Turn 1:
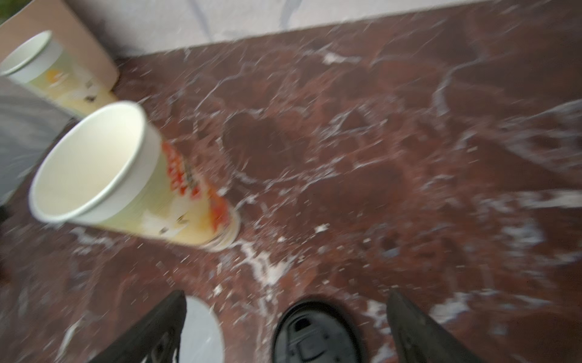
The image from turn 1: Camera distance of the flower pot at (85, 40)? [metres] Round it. 0.49 metres
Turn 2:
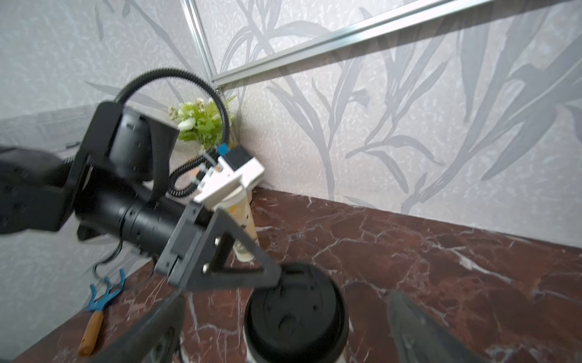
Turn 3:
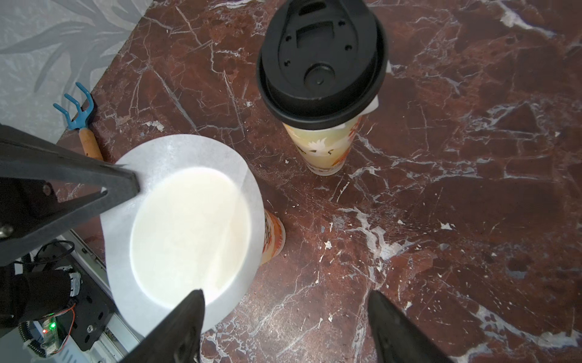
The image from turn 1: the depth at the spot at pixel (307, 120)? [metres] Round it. 0.33 metres
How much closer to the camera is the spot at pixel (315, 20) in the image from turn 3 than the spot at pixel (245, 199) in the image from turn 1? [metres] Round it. 0.16 metres
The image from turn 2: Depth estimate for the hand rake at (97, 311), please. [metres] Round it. 0.44 metres
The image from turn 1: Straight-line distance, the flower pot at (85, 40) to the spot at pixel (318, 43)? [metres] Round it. 0.55 metres
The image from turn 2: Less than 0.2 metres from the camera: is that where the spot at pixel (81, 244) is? Nope
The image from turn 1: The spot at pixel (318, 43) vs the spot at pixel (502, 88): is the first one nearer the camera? Nope
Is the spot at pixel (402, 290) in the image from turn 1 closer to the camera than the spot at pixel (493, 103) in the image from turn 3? Yep
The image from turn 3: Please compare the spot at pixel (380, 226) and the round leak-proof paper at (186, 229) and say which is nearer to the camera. The round leak-proof paper at (186, 229)
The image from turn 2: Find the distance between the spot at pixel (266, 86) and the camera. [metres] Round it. 0.62 metres
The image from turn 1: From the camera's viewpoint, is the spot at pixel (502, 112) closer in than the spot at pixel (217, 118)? Yep
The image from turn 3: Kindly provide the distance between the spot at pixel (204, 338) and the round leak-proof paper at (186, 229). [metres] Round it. 0.23 metres
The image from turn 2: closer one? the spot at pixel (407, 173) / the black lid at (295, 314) The black lid at (295, 314)
